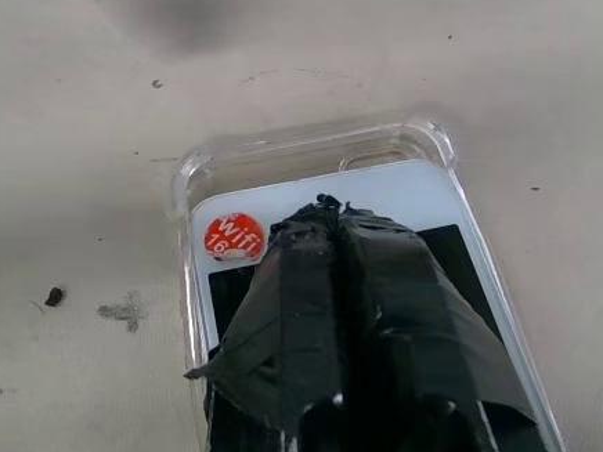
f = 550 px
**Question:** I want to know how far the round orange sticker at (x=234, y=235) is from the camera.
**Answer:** 10.2 centimeters

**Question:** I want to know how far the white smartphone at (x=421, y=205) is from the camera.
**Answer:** 10.9 centimeters

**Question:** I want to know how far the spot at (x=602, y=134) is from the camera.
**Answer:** 11.5 centimeters

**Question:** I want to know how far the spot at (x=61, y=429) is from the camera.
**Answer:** 9.0 centimeters

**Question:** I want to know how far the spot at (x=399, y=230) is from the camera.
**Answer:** 10.1 centimeters

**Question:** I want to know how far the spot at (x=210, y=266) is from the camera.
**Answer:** 10.0 centimeters

